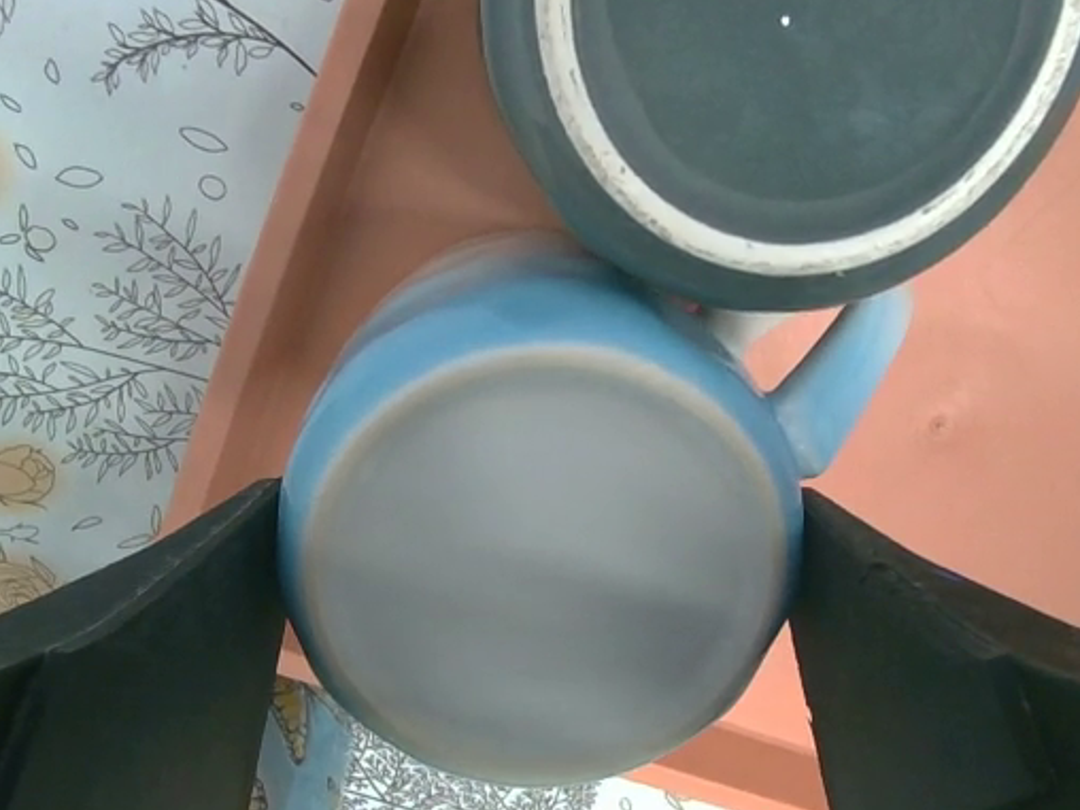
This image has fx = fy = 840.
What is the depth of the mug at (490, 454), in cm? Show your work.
Actual size ≈ 7.3 cm
Edges: (324, 385), (793, 580)
Size in pixels = √((793 - 324)² + (580 - 385)²) = 508 px
Depth = focal length · actual size / size in pixels = 840 · 7.3 / 508 = 12.1 cm
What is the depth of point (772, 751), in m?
0.241
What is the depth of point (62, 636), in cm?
8.0
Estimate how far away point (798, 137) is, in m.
0.108
